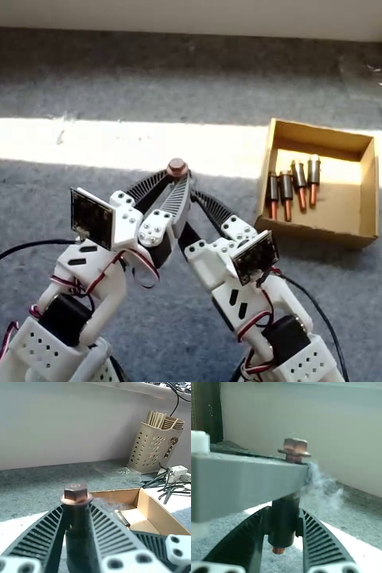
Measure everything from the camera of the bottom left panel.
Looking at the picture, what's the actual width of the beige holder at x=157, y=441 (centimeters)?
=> Somewhere near 14.2 centimetres.
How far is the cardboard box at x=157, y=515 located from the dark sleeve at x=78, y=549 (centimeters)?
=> Somewhere around 30.3 centimetres.
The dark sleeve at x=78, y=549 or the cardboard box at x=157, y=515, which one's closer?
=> The dark sleeve is closer to the camera.
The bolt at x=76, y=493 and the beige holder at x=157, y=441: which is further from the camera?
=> The beige holder.
